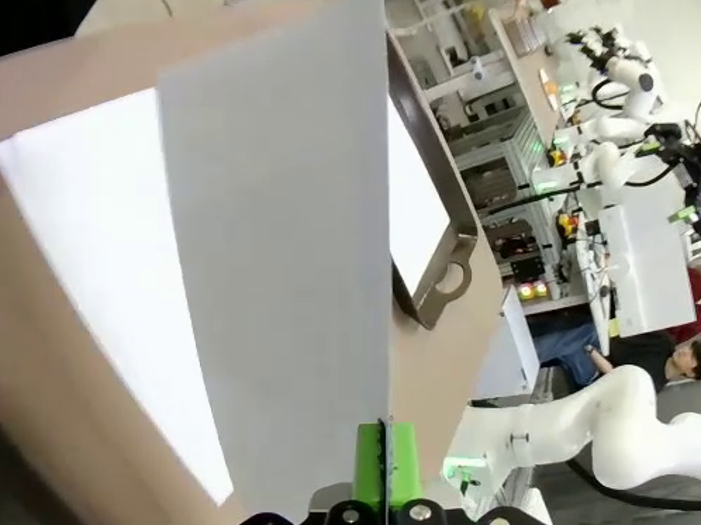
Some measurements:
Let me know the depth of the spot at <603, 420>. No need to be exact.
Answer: 75 centimetres
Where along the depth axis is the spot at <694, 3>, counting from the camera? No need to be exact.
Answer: 374 centimetres
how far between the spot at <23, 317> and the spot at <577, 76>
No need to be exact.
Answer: 496 centimetres
